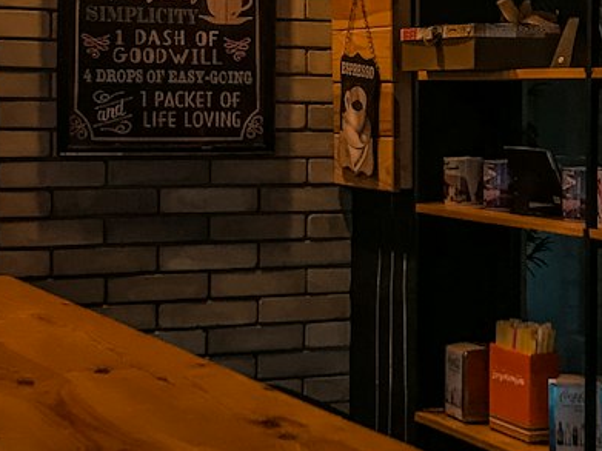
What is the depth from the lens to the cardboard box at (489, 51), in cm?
358.0
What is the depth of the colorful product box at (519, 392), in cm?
353.5
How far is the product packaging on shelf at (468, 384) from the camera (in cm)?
372.9
